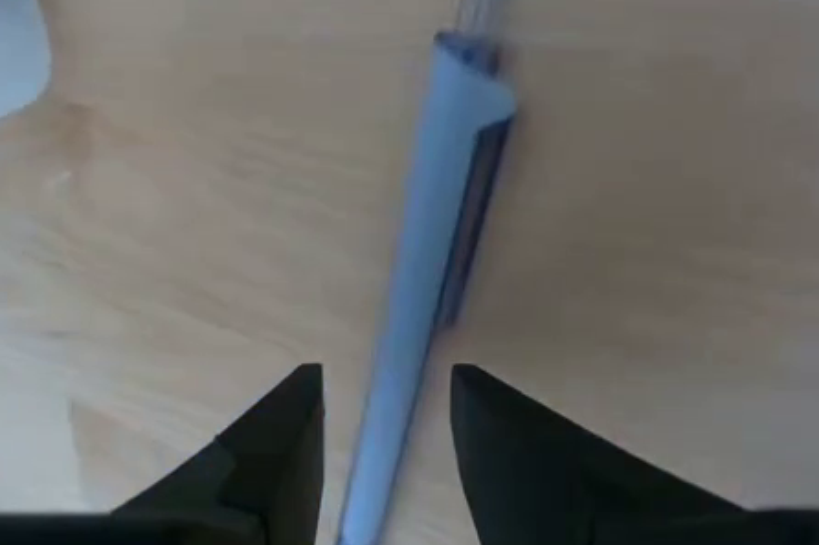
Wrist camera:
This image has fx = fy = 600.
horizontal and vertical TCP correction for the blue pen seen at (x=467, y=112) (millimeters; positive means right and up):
(+11, +50)
